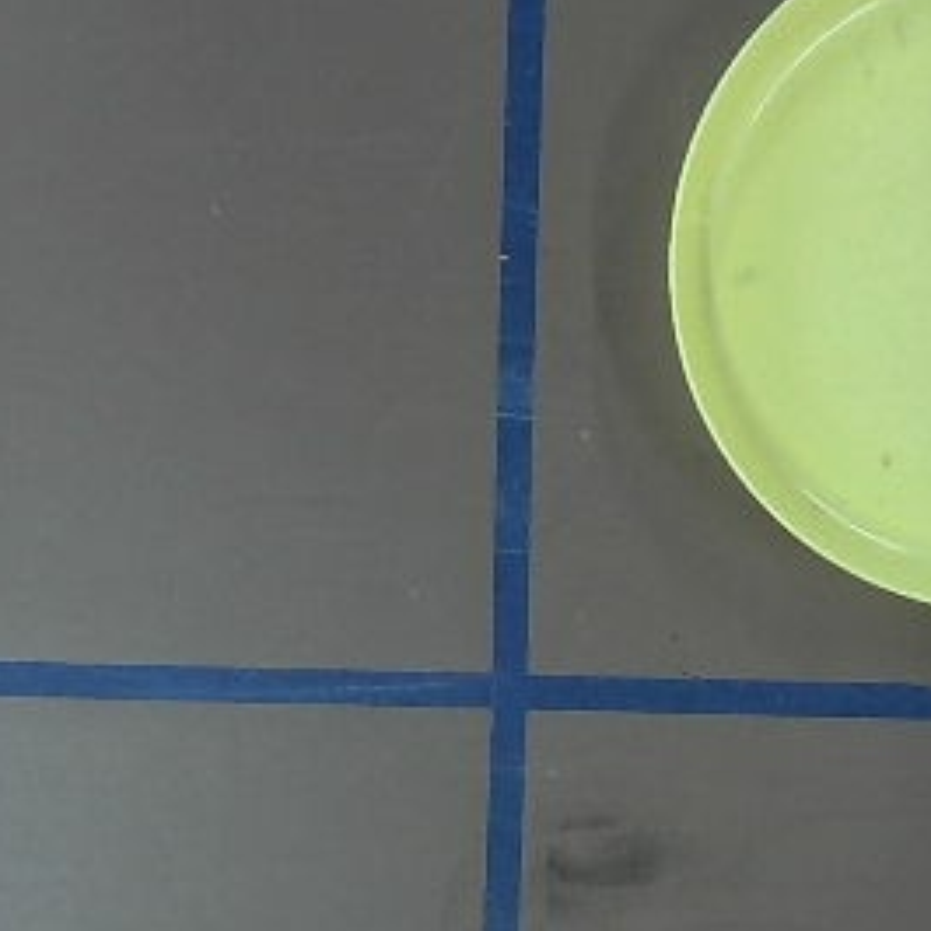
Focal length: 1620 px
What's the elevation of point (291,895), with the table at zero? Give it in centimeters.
About 0.0 centimetres.

